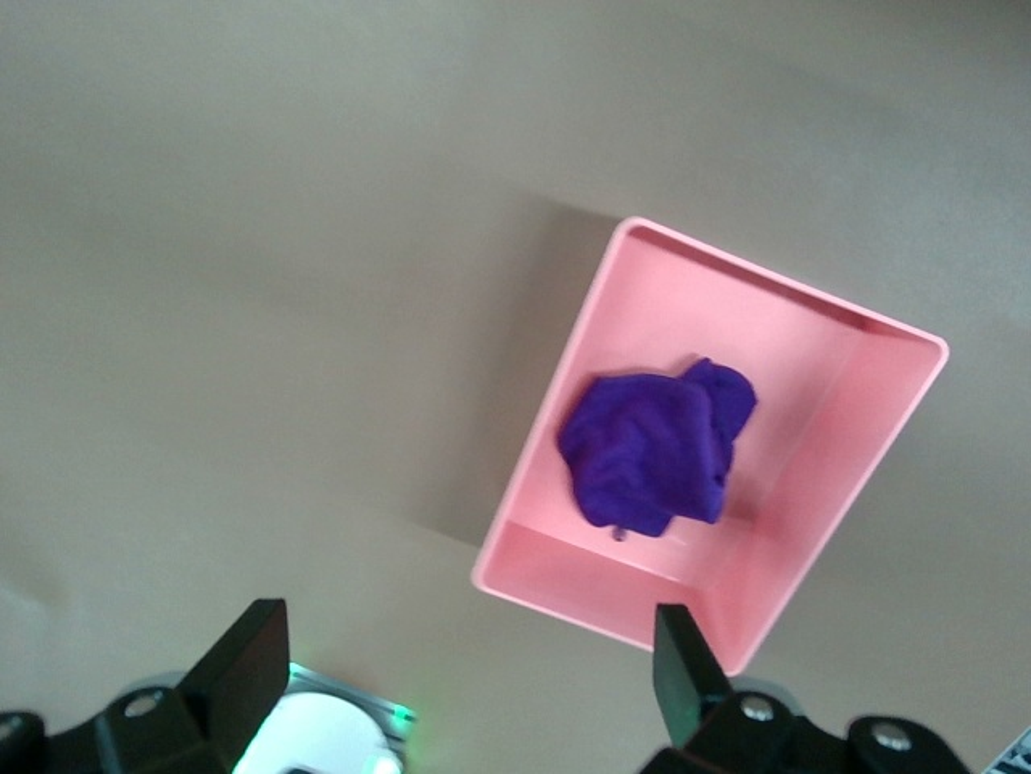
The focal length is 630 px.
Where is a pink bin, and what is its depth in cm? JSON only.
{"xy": [840, 371], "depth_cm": 52.8}
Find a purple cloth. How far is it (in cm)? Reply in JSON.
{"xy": [646, 442], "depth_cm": 52.9}
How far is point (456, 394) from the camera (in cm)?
56.9
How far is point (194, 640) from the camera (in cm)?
70.0
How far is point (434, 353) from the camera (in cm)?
55.8
